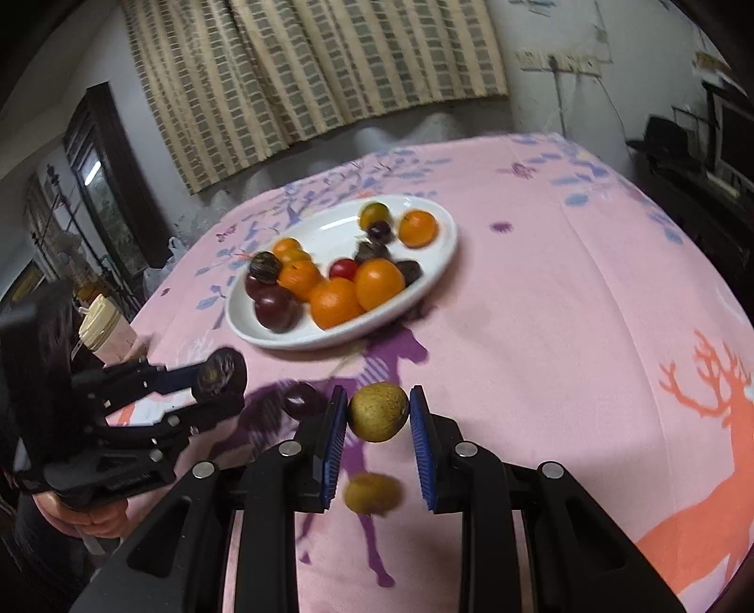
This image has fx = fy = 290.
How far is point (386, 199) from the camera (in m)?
0.361
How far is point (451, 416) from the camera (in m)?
0.167
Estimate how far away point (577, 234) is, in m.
0.232
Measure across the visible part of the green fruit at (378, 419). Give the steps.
Physical size ≈ 2.6 cm
Edge pixels: (378, 382), (378, 442)
Size in the image = 442 - 382 = 60 px
